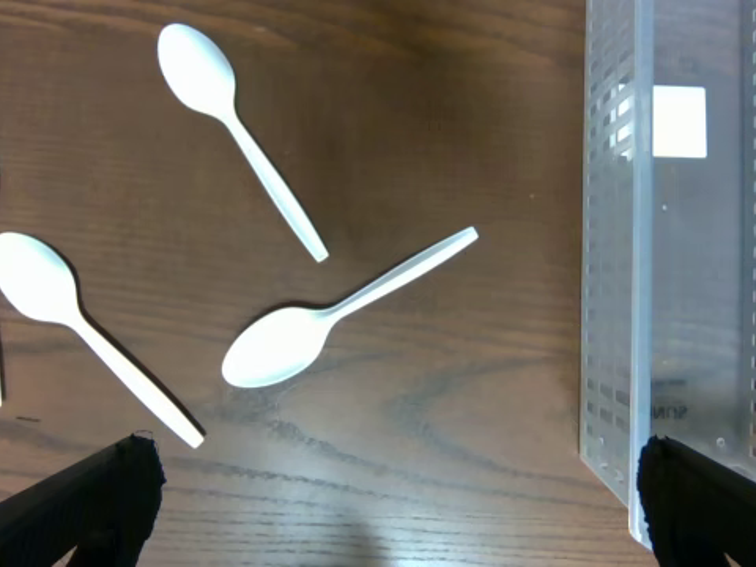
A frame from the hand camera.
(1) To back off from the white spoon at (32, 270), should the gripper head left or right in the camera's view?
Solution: Right.
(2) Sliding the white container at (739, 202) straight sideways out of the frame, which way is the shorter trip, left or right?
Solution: Right.
